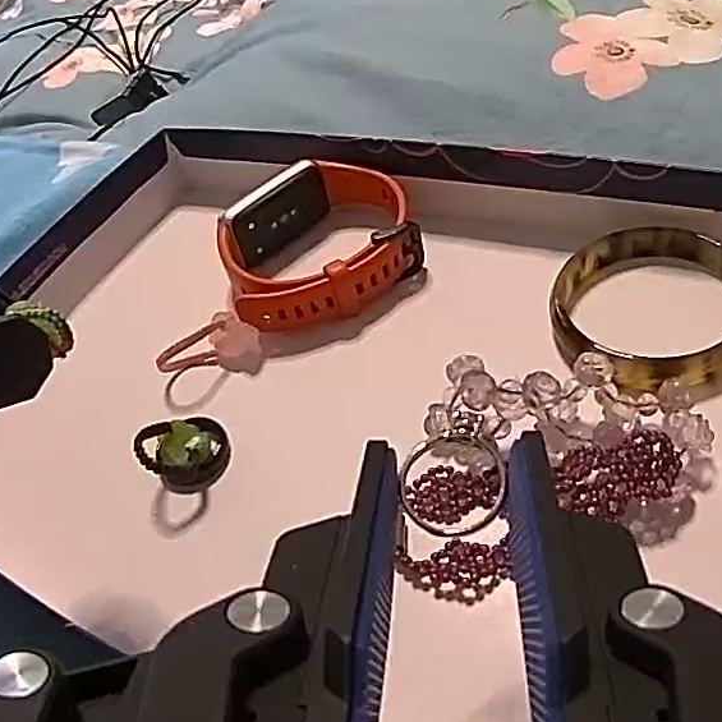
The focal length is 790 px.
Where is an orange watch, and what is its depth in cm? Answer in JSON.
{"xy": [284, 208], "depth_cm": 27.1}
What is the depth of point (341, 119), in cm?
48.7
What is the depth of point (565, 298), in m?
0.228
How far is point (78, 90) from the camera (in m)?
0.713
